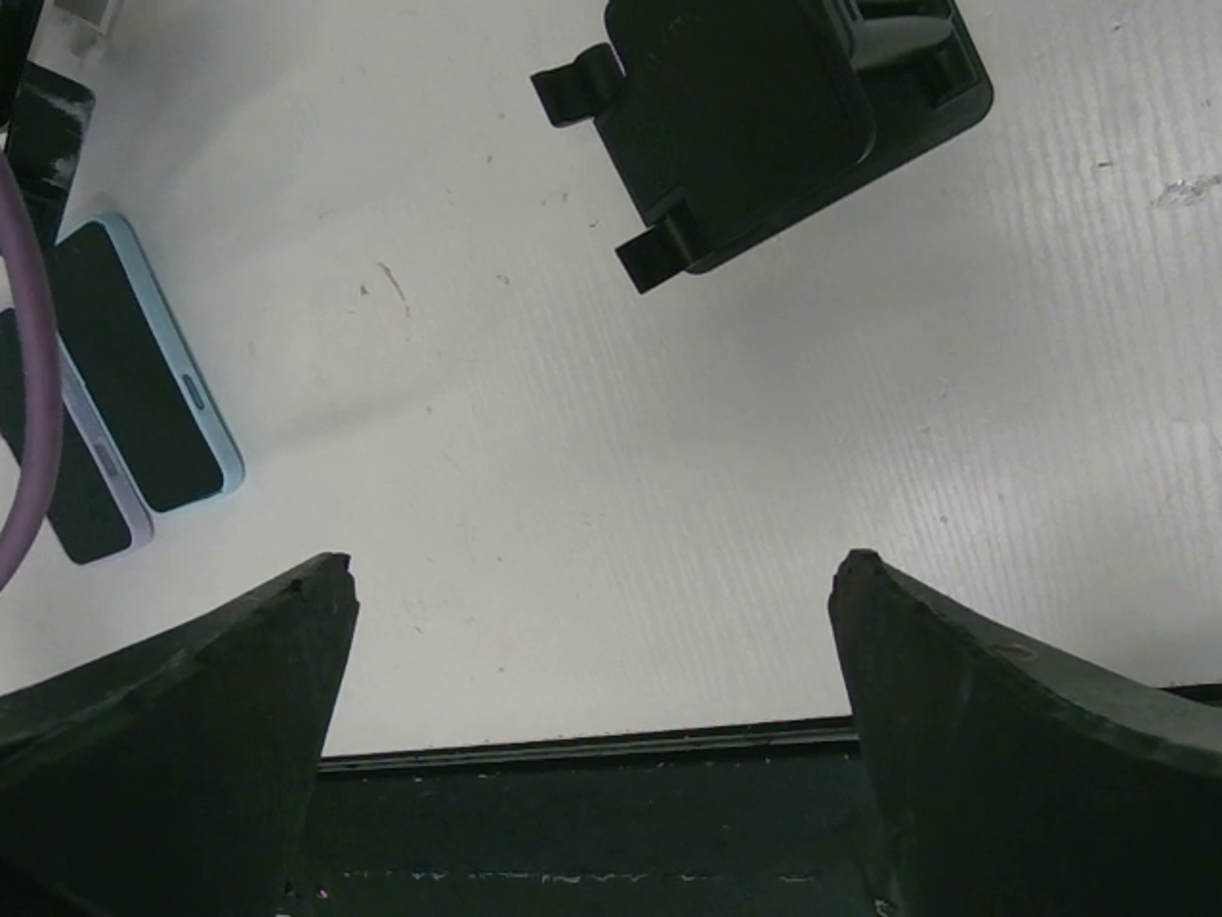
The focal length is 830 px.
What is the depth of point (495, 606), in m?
0.396
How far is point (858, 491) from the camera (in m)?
0.311
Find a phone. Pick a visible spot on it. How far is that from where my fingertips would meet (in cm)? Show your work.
Where the fingertips would meet: at (595, 564), depth ≈ 14.9 cm
Phone: at (121, 335), depth ≈ 41.9 cm
Forward = object depth − fingertip depth = 41.9 − 14.9 = 27.0 cm
Right of the fingertips ≈ -24.5 cm
Down from the fingertips ≈ -8.5 cm
Distance = √(forward² + right² + down²) = √(27.0² + (-24.5)² + (-8.5)²) = 37.4 cm
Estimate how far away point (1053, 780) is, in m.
0.076
